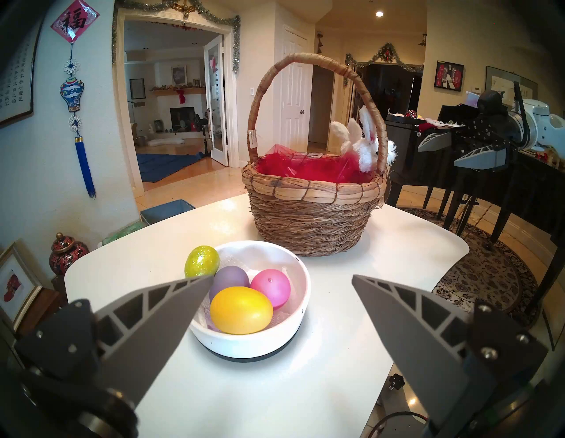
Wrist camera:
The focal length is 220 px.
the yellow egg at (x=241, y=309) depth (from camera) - 16.9 centimeters
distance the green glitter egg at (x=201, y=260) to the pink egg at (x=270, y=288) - 7.5 centimeters
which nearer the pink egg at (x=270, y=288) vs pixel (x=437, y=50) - the pink egg at (x=270, y=288)
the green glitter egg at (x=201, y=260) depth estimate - 21.3 centimeters
